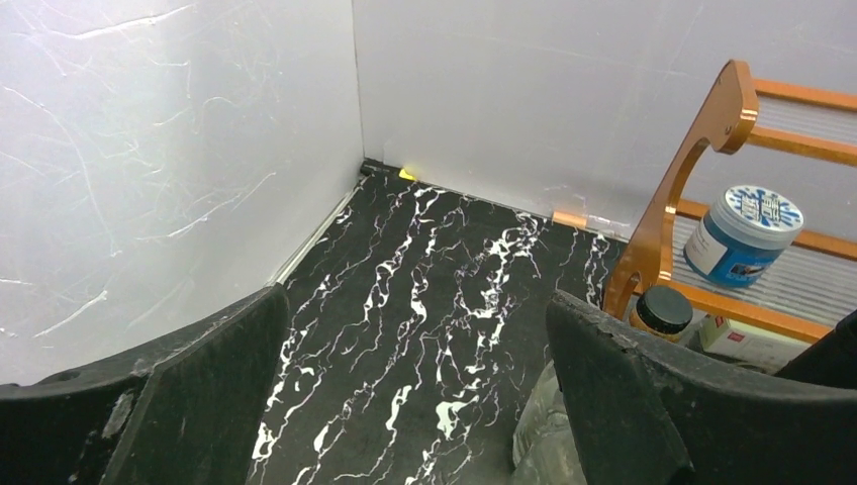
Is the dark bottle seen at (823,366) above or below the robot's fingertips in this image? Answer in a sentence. The dark bottle seen at (823,366) appears below the robot's fingertips in the image.
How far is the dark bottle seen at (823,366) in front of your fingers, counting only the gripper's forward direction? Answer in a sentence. The gripper's remaining advance to be level with the dark bottle seen at (823,366) is 1.1 centimetres.
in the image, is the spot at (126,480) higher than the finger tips No.
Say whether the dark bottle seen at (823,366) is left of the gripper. No.
